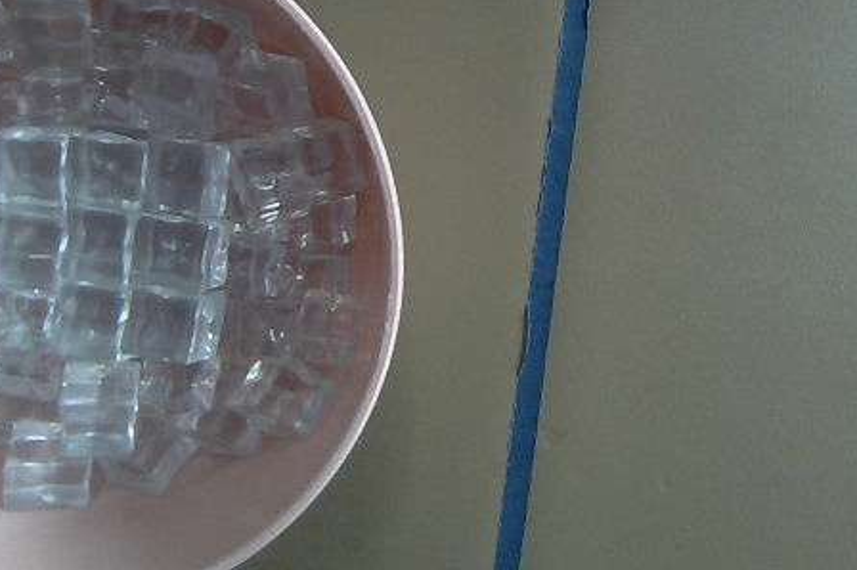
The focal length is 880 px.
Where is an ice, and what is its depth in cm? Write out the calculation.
Pixel: (43, 475)
Opposite edges: (4, 463), (90, 463)
Size in pixels = 90 - 4 = 86 px
Actual size ~ 2.6 cm
Distance = focal length * actual size / size in pixels = 880 * 2.6 / 86 = 26.6 cm
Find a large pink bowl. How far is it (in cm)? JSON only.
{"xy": [131, 551], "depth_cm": 27.0}
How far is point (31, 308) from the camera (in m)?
0.284
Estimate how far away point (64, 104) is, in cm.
28.5
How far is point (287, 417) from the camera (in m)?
0.289
